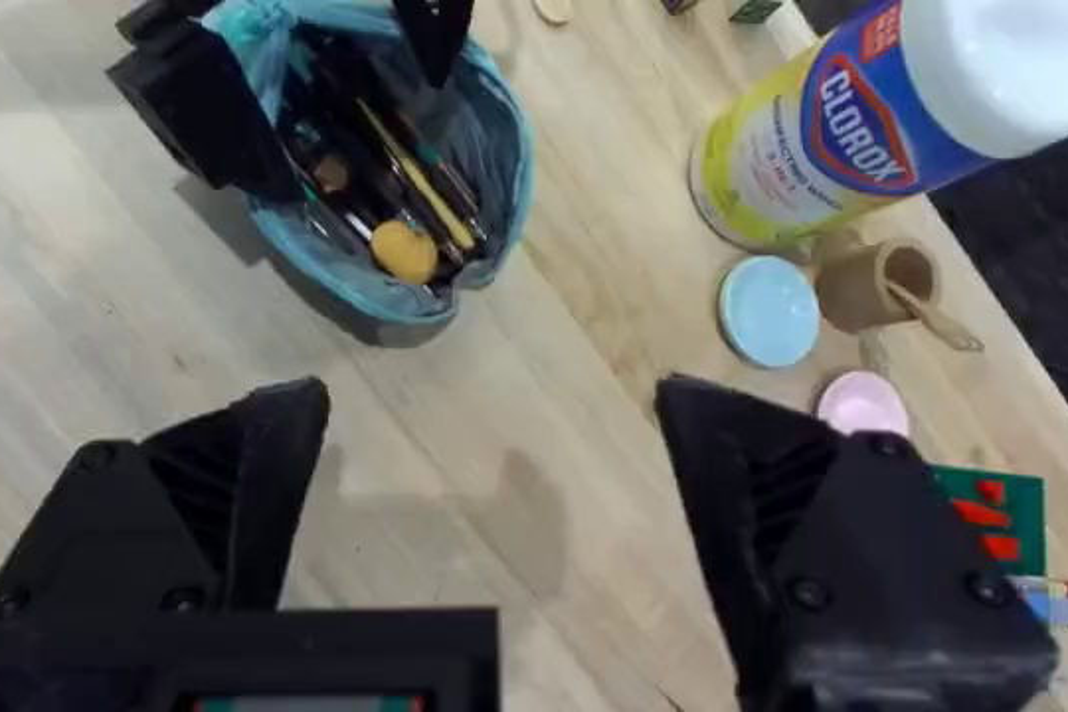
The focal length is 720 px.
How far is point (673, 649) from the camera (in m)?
0.47
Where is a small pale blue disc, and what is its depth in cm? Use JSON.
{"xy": [770, 313], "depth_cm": 51.2}
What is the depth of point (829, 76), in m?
0.39
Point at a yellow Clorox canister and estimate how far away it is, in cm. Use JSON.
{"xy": [835, 129], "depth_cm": 38.8}
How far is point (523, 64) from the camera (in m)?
0.49
